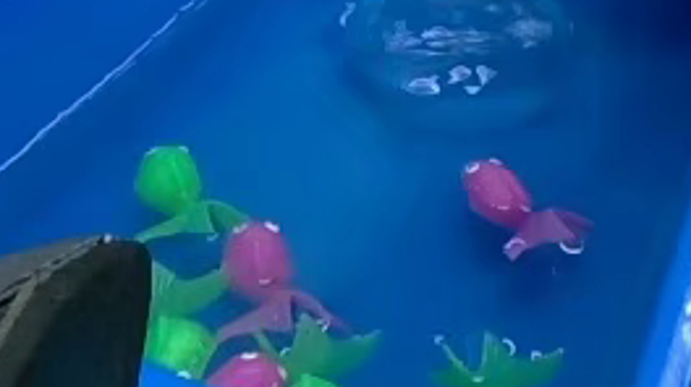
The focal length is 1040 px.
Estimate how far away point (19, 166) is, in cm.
25.6
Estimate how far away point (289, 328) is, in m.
0.243
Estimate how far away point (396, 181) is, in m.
0.293
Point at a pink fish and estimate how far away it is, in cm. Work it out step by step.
Pixel: (501, 200)
Opposite edges: (464, 183), (568, 252)
Apparent size = sqrt((568 - 464)**2 + (252 - 183)**2) = 125 px
Real size ~ 3.4 cm
Depth = focal length * real size / apparent size = 1040 * 3.4 / 125 = 28.3 cm
